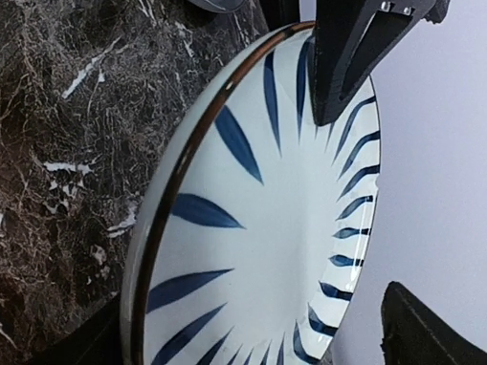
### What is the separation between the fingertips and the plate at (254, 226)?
The fingertips are 3.1cm from the plate at (254, 226).

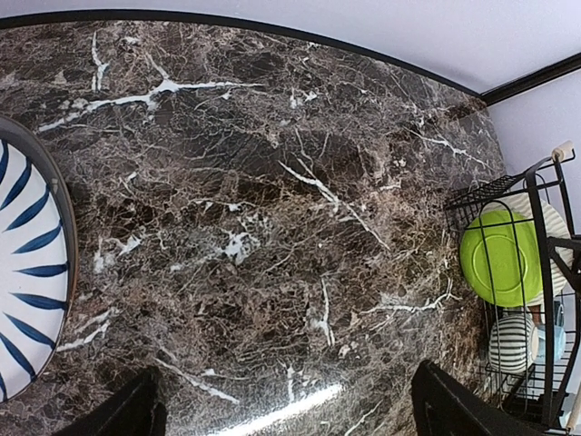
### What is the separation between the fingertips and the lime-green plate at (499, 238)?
The fingertips are 40.3cm from the lime-green plate at (499, 238).

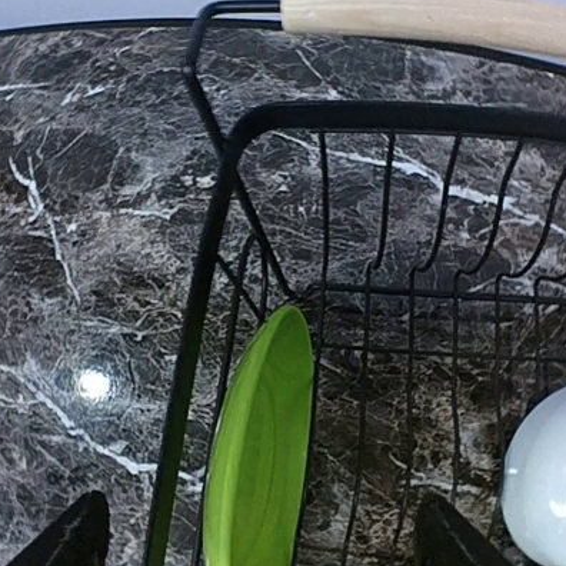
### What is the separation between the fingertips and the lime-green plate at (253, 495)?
The fingertips are 6.3cm from the lime-green plate at (253, 495).

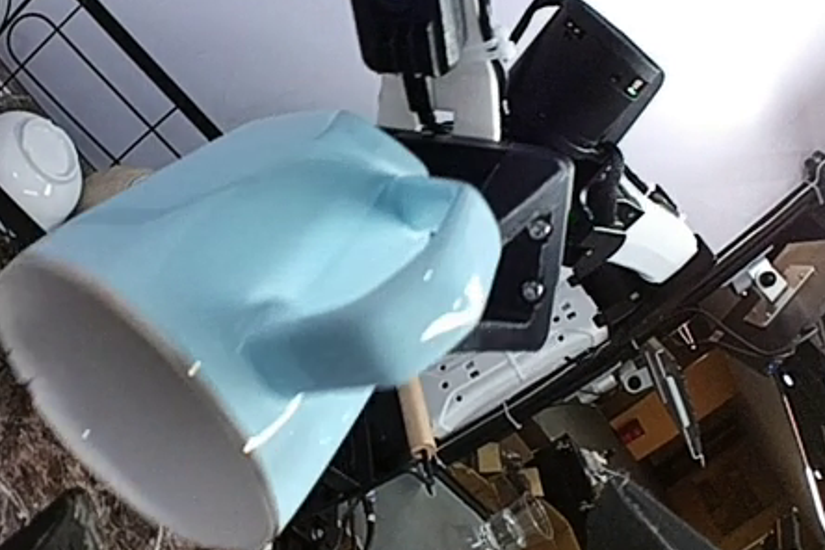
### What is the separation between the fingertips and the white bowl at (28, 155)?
The fingertips are 43.6cm from the white bowl at (28, 155).

